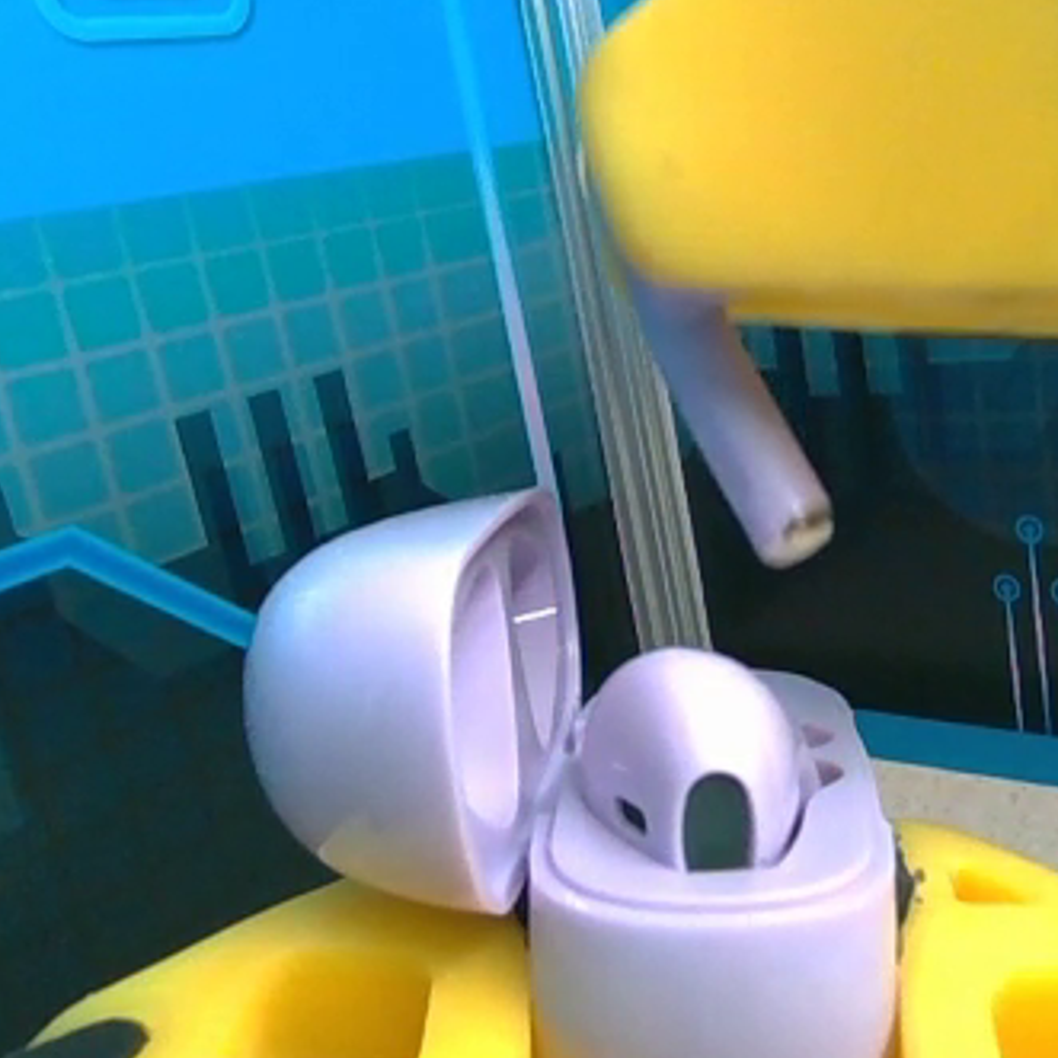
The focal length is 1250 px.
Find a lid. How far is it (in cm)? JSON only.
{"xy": [417, 672], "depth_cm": 6.7}
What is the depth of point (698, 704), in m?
0.068
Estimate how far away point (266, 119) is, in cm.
65.6
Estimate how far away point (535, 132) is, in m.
0.815
